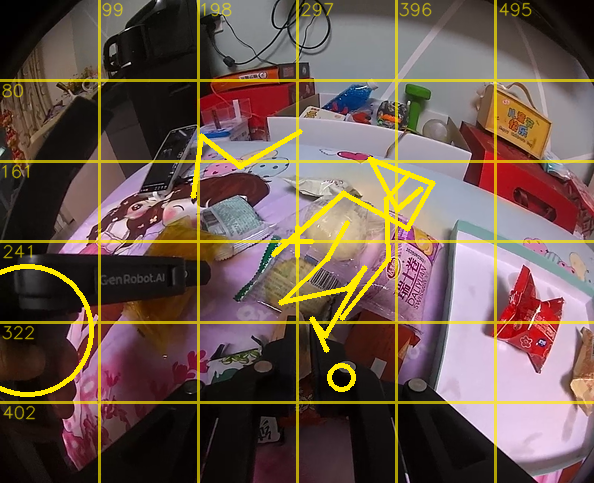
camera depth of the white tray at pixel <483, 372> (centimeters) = 13
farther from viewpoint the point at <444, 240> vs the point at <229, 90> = point at <229, 90>
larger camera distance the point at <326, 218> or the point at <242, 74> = point at <242, 74>
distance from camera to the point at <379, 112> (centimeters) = 50
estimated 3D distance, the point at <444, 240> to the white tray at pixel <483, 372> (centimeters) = 15
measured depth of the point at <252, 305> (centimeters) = 19
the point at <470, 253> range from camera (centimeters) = 20
